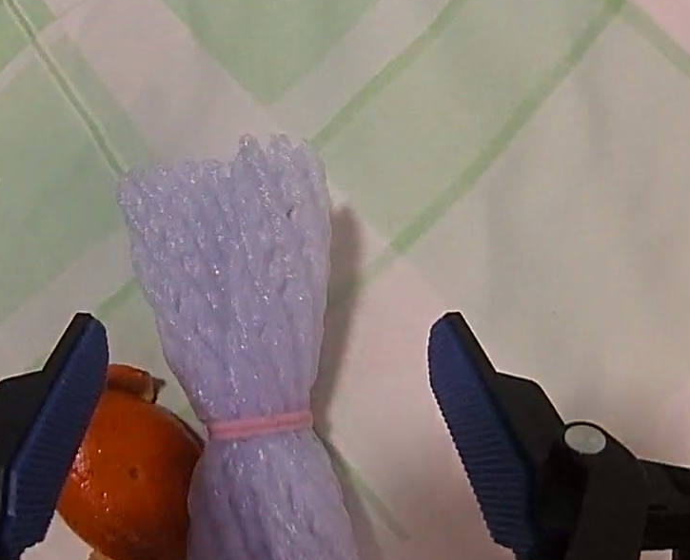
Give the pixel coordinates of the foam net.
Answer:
(261, 409)

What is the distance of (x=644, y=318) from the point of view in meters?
0.16

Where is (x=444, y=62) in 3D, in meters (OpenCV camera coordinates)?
(0.035, -0.071, 0.183)

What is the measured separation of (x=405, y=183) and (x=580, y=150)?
0.06 m

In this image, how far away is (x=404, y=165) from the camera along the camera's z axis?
180 mm

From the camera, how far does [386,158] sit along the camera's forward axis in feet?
0.59

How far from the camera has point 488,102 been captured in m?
0.18

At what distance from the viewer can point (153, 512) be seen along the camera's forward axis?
14.3 cm

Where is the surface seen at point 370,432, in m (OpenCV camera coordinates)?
(0.008, 0.044, 0.165)

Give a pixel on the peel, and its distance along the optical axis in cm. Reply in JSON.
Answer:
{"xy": [128, 485], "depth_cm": 14.3}

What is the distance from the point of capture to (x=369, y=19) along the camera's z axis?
0.621 ft

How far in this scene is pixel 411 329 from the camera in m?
0.17

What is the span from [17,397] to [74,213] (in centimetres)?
12.0

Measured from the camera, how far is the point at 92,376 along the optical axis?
10.6 centimetres

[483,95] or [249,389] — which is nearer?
[249,389]

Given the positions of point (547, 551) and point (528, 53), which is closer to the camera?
point (547, 551)

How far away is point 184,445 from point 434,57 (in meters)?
0.14

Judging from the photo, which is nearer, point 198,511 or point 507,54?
point 198,511

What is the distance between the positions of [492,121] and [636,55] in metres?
0.06
